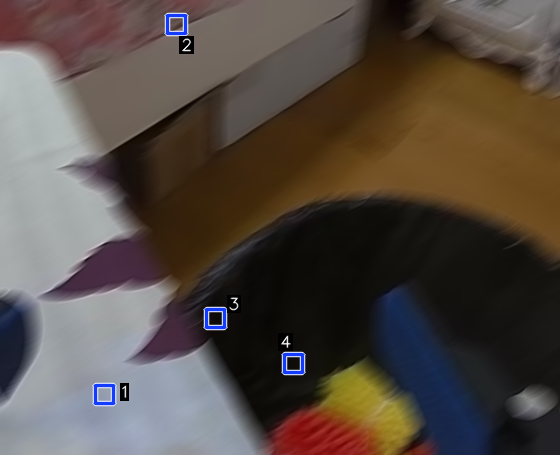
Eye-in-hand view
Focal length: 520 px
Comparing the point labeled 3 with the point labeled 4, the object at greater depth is the point labeled 4.
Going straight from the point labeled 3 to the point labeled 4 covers 10 centimeters.
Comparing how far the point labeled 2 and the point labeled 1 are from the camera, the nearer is the point labeled 1.
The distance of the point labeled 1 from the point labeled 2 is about 75 centimeters.
